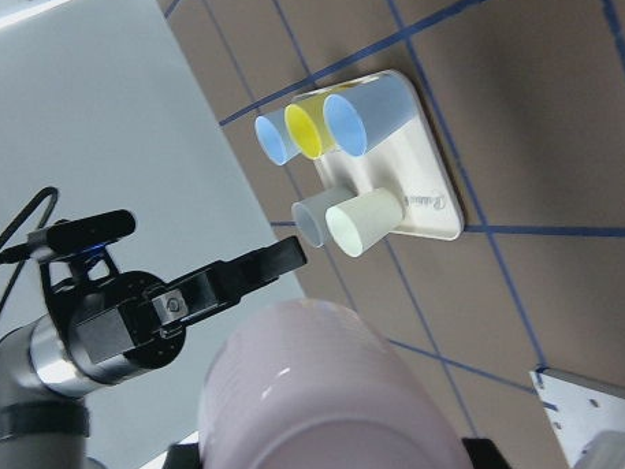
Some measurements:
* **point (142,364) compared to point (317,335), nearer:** Point (317,335)
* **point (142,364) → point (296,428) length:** 26.4cm
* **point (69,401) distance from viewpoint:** 44.1cm
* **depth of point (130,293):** 41.0cm
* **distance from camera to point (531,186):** 64.1cm
